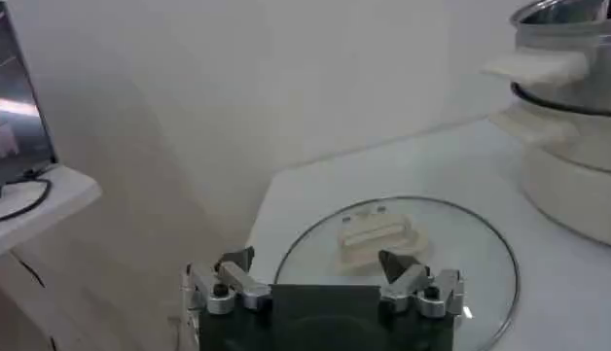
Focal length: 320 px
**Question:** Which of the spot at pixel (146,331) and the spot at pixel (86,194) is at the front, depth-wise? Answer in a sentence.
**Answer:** The spot at pixel (146,331) and the spot at pixel (86,194) differ in depth, and the closer of them is the spot at pixel (86,194).

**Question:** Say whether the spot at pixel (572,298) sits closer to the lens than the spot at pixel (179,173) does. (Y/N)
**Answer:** Y

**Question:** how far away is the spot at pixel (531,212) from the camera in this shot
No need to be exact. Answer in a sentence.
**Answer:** The spot at pixel (531,212) is at a depth of 39 cm.

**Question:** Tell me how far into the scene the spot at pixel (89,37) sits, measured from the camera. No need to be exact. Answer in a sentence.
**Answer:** As far as I can tell, the spot at pixel (89,37) is 67 cm from the camera.

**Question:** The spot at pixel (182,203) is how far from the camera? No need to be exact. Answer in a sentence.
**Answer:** Looking through the camera, the spot at pixel (182,203) is about 85 cm away.

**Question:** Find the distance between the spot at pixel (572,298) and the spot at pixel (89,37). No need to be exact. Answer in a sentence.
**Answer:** distance from the spot at pixel (572,298) to the spot at pixel (89,37) is roughly 89 cm

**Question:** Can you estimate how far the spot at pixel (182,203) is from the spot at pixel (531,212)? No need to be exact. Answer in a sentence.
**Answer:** A straight line from the spot at pixel (531,212) to the spot at pixel (182,203) would be 75 cm long.

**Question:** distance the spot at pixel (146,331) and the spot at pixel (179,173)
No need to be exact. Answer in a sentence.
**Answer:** Going straight from the spot at pixel (146,331) to the spot at pixel (179,173) covers 70 cm.

